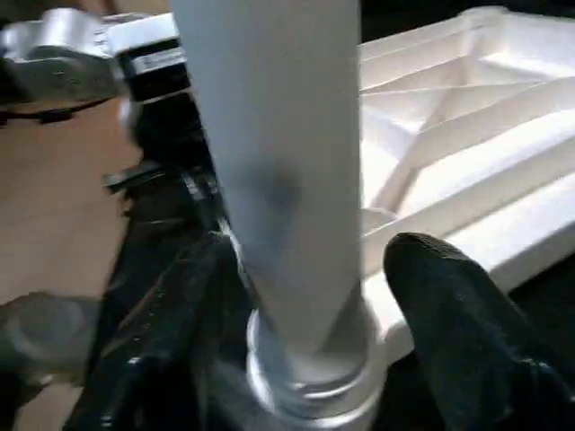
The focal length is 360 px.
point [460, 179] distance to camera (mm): 259
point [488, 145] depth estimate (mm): 291
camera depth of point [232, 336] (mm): 199
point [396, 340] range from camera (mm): 174
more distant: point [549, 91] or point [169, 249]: point [549, 91]
